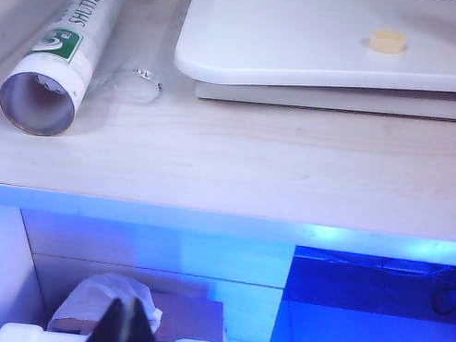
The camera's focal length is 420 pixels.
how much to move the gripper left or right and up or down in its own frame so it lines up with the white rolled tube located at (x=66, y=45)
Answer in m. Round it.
The gripper should go 0.10 m left and 0.04 m down.
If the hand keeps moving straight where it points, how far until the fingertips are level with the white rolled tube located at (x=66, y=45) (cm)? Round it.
Estimated 34 cm.
